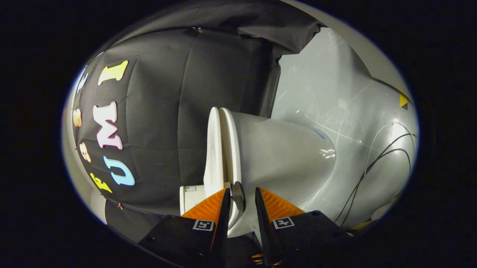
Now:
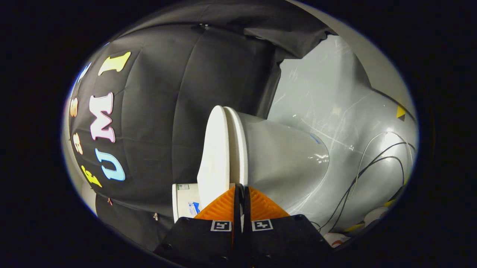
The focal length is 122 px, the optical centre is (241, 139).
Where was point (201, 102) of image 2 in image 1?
[203, 105]
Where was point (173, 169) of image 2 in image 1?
[181, 172]
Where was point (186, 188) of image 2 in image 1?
[194, 190]
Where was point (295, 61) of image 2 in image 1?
[293, 57]
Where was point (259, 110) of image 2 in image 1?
[262, 109]
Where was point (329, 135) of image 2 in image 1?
[334, 129]
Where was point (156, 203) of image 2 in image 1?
[166, 205]
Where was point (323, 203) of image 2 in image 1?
[331, 201]
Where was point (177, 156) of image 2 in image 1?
[184, 160]
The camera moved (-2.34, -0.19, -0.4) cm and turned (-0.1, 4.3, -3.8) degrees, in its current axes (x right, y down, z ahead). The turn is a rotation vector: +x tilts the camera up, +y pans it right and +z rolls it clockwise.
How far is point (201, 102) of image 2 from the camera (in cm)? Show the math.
In image 1: (203, 105)
Lens distortion: too large to triangulate
Estimated depth ≈ 61.0 cm
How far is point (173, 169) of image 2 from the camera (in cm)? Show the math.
In image 1: (181, 172)
Lens distortion: too large to triangulate
Estimated depth ≈ 71.4 cm
